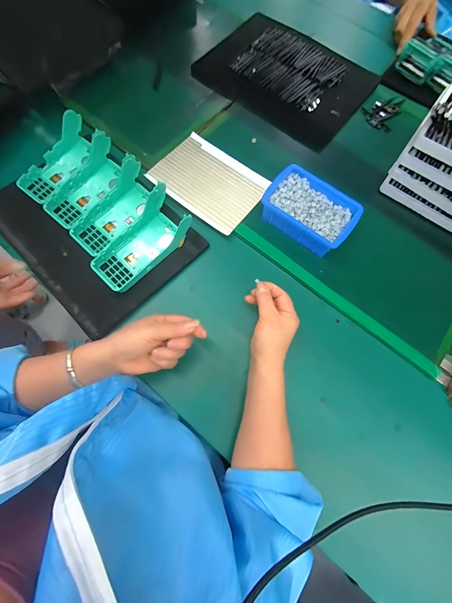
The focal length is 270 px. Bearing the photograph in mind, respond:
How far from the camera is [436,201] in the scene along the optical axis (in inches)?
18.56

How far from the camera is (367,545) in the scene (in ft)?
1.247

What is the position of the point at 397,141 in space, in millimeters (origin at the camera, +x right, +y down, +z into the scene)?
(351, -327, 546)

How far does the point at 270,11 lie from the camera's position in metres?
1.204

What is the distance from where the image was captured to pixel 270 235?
1.661 feet

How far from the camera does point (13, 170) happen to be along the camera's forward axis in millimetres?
552

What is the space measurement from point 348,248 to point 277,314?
25.5 centimetres

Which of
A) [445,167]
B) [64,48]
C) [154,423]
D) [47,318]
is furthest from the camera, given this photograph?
[47,318]

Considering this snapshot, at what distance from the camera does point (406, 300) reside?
0.466m

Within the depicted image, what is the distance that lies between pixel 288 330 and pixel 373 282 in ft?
0.771

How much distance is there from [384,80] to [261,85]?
0.336 metres

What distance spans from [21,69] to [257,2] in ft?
3.635

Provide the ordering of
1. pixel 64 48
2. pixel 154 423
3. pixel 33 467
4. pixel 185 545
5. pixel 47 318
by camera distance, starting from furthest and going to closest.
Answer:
pixel 47 318 > pixel 64 48 > pixel 154 423 > pixel 185 545 > pixel 33 467

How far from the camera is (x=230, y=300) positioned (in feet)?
1.722

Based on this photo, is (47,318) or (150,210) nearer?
(150,210)

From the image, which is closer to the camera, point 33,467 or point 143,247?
point 33,467

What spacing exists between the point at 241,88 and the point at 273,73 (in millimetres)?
73

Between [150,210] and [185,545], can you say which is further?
[150,210]

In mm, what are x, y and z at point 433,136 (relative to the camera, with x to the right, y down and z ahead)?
(326, -259, 420)

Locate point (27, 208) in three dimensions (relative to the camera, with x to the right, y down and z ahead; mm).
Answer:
(-355, -165, 477)

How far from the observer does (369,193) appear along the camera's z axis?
0.522 metres

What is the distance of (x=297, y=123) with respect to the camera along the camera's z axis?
0.550 m

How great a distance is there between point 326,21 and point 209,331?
1.797 m
